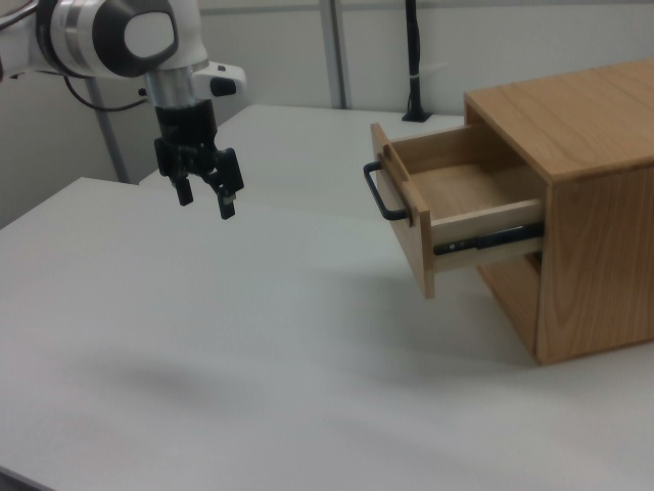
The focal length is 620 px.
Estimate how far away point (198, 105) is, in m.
0.84
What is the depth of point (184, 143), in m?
0.83
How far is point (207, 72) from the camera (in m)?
0.79
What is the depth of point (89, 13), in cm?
67.2
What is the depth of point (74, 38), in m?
0.69
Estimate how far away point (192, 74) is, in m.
0.78
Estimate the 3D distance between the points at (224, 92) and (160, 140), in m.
0.15
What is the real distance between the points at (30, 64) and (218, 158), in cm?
24.4
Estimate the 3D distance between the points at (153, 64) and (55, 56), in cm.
11.1
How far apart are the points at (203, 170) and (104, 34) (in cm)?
23.3
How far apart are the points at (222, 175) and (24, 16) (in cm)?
29.4
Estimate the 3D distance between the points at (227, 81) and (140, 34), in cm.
13.6
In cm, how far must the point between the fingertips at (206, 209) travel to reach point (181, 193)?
4.8
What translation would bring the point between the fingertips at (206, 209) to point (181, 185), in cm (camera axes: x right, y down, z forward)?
-3.9, -3.5, 0.7
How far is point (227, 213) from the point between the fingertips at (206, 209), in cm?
5.5
